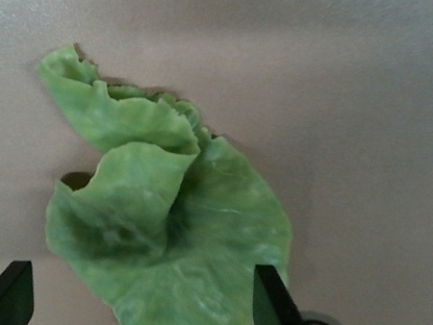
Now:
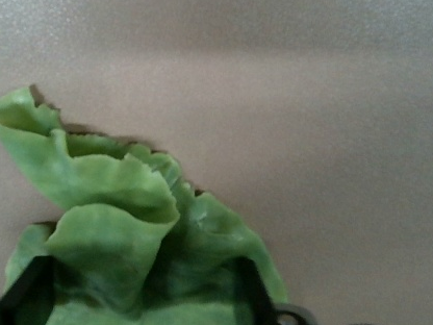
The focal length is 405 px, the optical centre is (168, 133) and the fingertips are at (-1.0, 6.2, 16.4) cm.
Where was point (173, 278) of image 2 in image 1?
[191, 210]
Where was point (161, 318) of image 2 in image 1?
[182, 244]
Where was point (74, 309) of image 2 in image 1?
[108, 240]
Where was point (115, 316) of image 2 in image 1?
[143, 242]
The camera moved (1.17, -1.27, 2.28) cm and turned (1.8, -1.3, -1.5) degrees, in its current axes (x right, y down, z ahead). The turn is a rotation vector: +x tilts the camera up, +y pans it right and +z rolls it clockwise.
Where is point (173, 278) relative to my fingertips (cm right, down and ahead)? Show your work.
Same point in image 1: (191, 210)
Lens distortion: small
Without the rotation = (191, 210) rotated by (-1.8, 1.3, 1.5) degrees = (198, 224)
Parallax in y = 224 - 278 = -54 px
Pixels from centre = 224 - 133 = 91 px
Depth = (focal length · move down - pixels from centre · move ahead) / parallax = (405 · (-1.27) - 91 · 2.28) / (-54) = (-514.35 - 207.48) / (-54) = -721.83 / (-54) = 13.4 cm
Right of the camera = (x - centre x) · depth / focal length = (173 - 168) · 13.4 / 405 = 0.2 cm
Down from the camera = (y - centre y) · depth / focal length = (278 - 133) · 13.4 / 405 = 4.8 cm
From the fingertips = (right, down, depth) - fingertips = (0.2, 4.8, 13.4) - (-1.0, 6.2, 16.4) = (1.2, -1.4, -3.0) cm
Between the fingers? maybe
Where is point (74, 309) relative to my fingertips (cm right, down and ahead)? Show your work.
Same point in image 1: (108, 240)
Lens distortion: small
Without the rotation = (108, 240) rotated by (-1.8, 1.3, 1.5) degrees = (114, 252)
Parallax in y = 252 - 309 = -57 px
Pixels from centre = 252 - 133 = 119 px
Depth = (focal length · move down - pixels from centre · move ahead) / parallax = (405 · (-1.27) - 119 · 2.28) / (-57) = (-514.35 - 271.32) / (-57) = -785.67 / (-57) = 13.8 cm
Right of the camera = (x - centre x) · depth / focal length = (74 - 168) · 13.8 / 405 = -3.2 cm
Down from the camera = (y - centre y) · depth / focal length = (309 - 133) · 13.8 / 405 = 6.0 cm
From the fingertips = (right, down, depth) - fingertips = (-3.2, 6.0, 13.8) - (-1.0, 6.2, 16.4) = (-2.2, -0.2, -2.6) cm
Between the fingers? maybe
